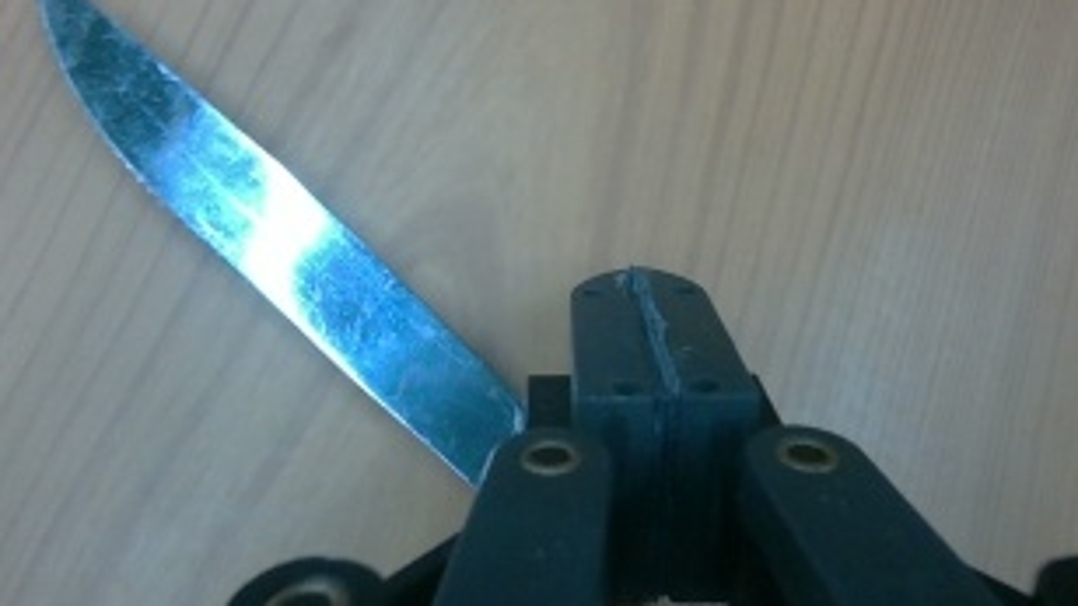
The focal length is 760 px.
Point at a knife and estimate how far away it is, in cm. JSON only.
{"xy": [264, 236], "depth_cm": 11.4}
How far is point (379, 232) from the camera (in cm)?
12.1
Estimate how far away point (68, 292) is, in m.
0.115
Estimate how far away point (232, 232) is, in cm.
11.4
